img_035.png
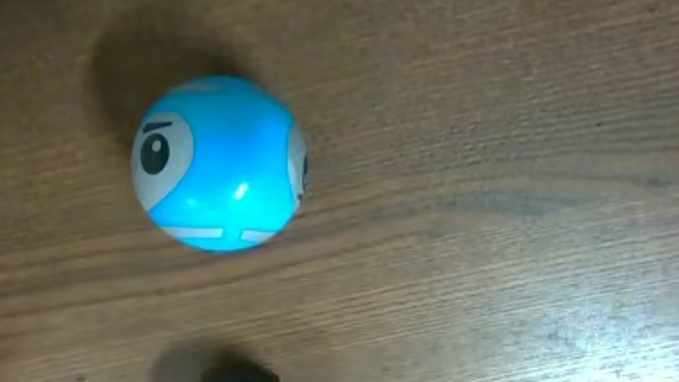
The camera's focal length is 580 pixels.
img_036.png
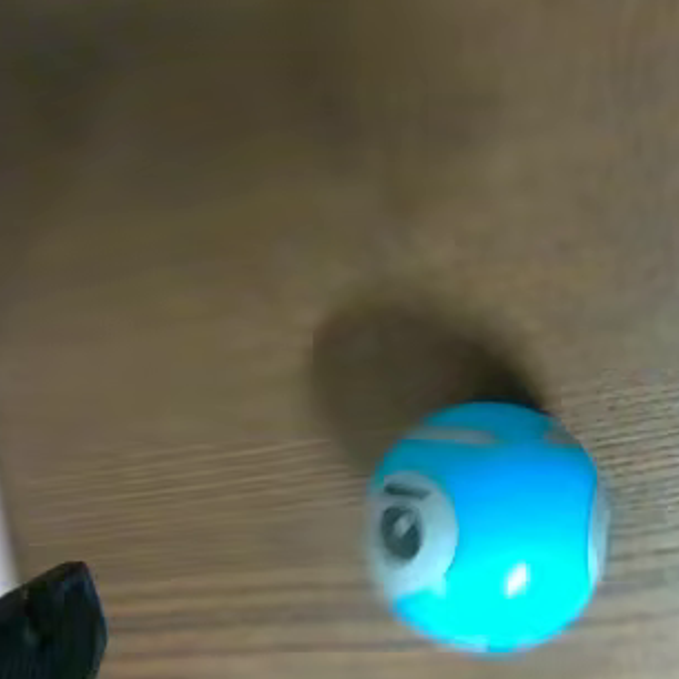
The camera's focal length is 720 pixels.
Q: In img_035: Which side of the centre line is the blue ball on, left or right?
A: left
